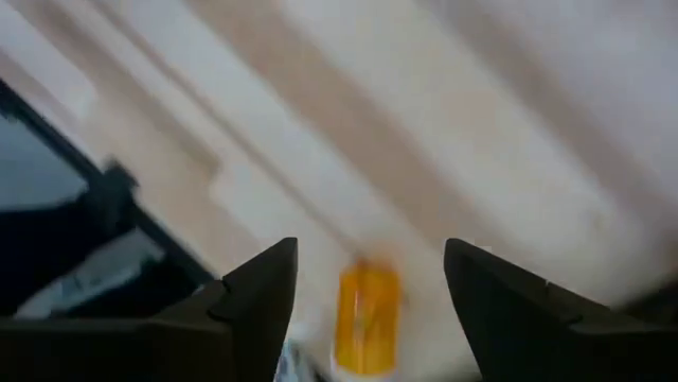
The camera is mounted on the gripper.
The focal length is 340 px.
The distance between the lens and the bottle at column 368, row 319 is 21.6 cm.
The spot at column 565, row 236 appears at a camera distance of 19.6 cm.
Of the spot at column 305, row 264 and the spot at column 571, row 55, the more distant from the viewpoint is the spot at column 305, row 264.
In this image, the depth of the spot at column 538, row 103 is roughly 17.6 cm.
From where the picture was taken, the spot at column 335, row 244 is about 23.3 cm away.
